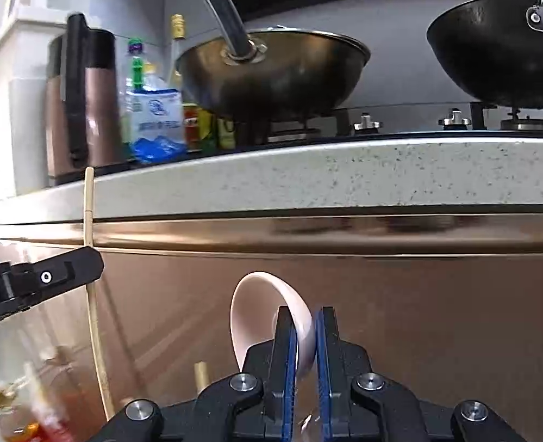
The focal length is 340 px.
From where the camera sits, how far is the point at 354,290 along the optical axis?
9.81 inches

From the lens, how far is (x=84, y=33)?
0.39 metres

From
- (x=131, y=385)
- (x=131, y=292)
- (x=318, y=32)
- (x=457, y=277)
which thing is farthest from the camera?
(x=131, y=385)

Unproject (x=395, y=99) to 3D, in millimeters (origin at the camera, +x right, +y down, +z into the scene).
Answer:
(289, -291, 720)

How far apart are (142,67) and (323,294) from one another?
57.0 cm

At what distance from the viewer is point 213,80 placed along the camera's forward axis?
0.47 m

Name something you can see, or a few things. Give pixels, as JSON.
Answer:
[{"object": "chopstick", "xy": [88, 221]}]

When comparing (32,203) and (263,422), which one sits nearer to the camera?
(263,422)

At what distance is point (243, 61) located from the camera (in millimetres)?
408

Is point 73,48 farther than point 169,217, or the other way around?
point 73,48

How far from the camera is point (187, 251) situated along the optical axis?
30.8 centimetres

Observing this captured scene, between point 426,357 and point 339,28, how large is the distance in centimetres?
77.1

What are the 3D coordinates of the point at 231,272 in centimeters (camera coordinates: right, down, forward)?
(-3.5, 4.5, 29.2)

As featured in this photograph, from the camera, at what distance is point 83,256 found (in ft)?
0.52

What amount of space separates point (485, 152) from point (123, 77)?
24.00 inches

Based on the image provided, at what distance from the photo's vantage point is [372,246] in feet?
0.77

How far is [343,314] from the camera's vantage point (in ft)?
0.85

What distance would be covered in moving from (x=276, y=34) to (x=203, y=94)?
17.5 cm
